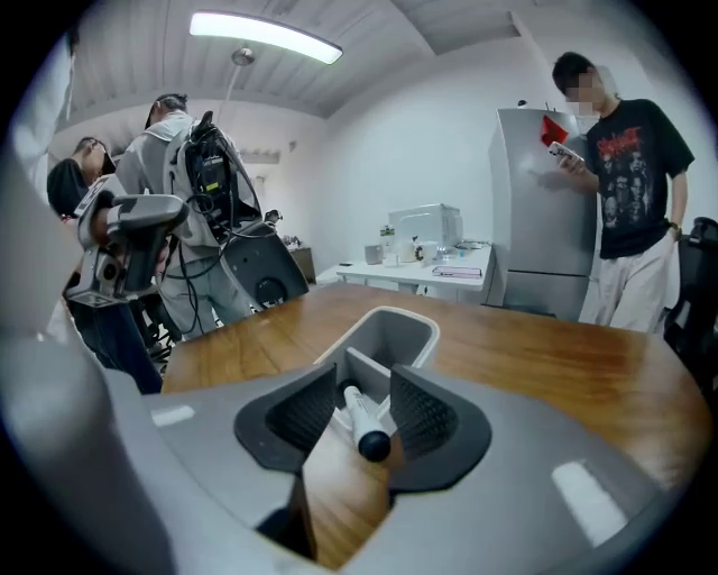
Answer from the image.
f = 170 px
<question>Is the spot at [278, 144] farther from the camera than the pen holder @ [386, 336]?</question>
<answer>Yes</answer>
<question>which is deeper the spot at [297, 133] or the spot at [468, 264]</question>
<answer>The spot at [297, 133]</answer>
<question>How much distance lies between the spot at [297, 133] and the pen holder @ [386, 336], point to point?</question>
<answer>3842 mm</answer>
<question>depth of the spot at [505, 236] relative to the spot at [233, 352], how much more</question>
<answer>459 mm</answer>
